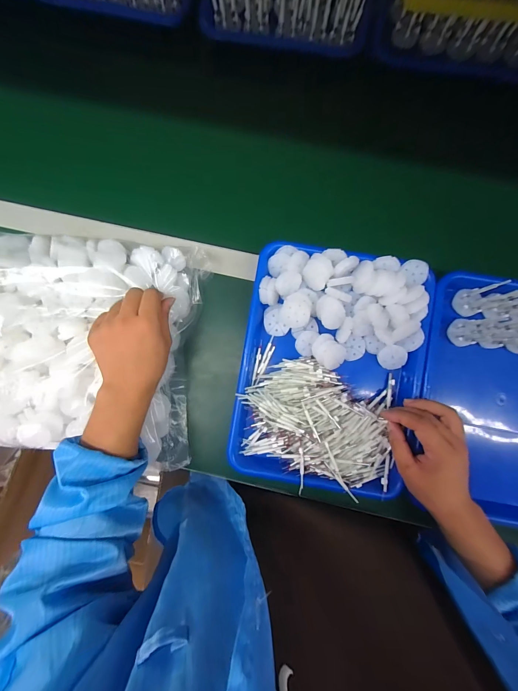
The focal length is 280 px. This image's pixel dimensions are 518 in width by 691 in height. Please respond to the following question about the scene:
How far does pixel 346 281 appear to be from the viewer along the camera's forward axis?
37.9cm

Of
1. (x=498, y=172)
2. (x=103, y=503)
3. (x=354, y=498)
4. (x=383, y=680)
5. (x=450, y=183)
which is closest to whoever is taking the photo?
(x=383, y=680)

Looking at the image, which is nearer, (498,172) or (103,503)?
(103,503)

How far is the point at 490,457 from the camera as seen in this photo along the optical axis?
1.468 ft

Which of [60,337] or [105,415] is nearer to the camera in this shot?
[105,415]

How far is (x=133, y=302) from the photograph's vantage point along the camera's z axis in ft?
1.11

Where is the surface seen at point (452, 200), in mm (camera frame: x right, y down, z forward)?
(513, -383, 745)

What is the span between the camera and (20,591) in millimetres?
257

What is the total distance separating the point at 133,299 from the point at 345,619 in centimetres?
37.8

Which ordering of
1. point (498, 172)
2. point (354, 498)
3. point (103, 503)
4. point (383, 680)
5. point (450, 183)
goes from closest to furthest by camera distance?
point (383, 680) < point (103, 503) < point (354, 498) < point (498, 172) < point (450, 183)

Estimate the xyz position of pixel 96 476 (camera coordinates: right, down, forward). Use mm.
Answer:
(-172, 139, 298)

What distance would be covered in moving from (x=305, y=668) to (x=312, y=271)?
38.1 cm

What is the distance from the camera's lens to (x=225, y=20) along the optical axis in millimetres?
409

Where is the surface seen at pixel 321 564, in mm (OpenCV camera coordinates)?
(65, 227, 291)

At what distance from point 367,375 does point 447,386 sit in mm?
119

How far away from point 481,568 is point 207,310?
18.20 inches

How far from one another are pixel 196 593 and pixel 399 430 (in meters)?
0.29

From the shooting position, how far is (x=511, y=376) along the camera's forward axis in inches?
16.22

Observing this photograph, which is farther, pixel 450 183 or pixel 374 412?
pixel 450 183

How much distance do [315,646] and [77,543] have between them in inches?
9.26

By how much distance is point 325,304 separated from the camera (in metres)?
0.39

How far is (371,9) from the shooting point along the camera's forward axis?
0.39 m

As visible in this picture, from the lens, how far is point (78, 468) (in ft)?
0.95
